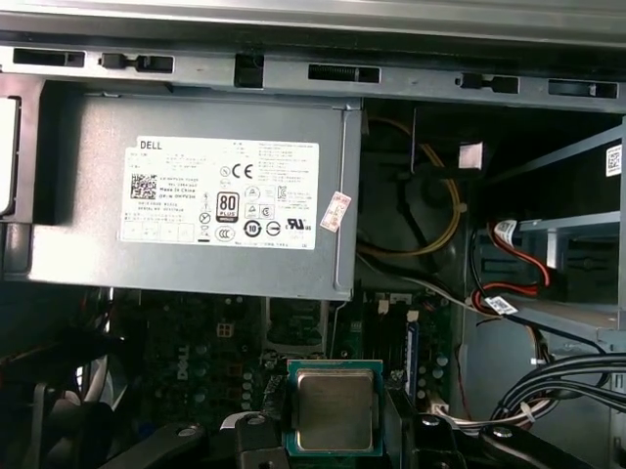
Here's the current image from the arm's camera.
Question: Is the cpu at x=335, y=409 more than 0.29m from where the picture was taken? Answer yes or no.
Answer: No.

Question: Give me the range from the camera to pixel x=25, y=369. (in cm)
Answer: 16.2cm.

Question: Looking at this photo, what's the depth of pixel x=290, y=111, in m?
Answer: 0.155m.

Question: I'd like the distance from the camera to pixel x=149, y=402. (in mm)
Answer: 288mm.

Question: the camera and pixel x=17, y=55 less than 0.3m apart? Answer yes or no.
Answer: Yes.

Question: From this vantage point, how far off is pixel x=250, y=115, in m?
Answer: 0.154m.

